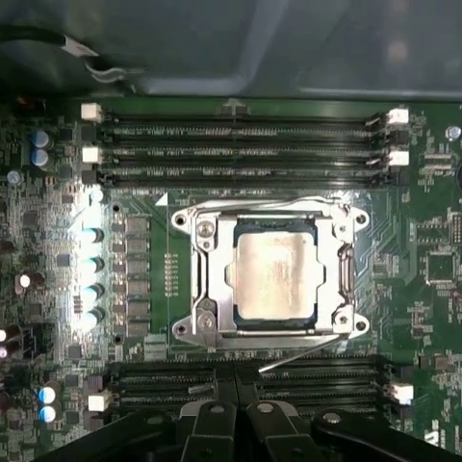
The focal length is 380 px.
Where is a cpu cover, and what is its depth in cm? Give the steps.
Position in the image: (213, 275)
Edges: (191, 273), (352, 273)
Apparent size = 352 - 191 = 161 px
Actual size ≈ 8.2 cm
Depth = focal length · actual size / apparent size = 380 · 8.2 / 161 = 19.4 cm
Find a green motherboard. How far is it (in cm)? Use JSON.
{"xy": [443, 289], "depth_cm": 20.4}
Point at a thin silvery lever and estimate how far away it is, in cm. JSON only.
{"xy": [276, 365], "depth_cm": 19.6}
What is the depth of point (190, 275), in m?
0.195
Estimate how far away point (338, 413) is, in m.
0.105
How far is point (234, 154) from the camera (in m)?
0.194
